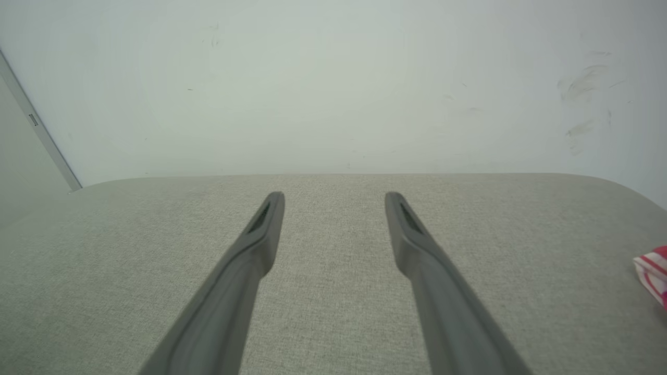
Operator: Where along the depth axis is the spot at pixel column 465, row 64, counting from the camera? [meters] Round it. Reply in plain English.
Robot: The camera is separated from the spot at pixel column 465, row 64 by 0.49 meters.
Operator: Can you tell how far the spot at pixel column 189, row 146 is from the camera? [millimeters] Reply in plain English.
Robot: The range from the camera to the spot at pixel column 189, row 146 is 714 millimeters.
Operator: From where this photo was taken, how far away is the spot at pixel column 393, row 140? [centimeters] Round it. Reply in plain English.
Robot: The spot at pixel column 393, row 140 appears at a camera distance of 59 centimeters.
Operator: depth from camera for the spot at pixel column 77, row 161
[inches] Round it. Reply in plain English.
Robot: The depth of the spot at pixel column 77, row 161 is 33 inches.
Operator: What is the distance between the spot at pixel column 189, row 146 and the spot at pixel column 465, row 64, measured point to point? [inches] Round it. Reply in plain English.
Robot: The vector from the spot at pixel column 189, row 146 to the spot at pixel column 465, row 64 has a length of 28 inches.
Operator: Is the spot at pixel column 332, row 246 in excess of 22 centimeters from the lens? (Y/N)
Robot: Y
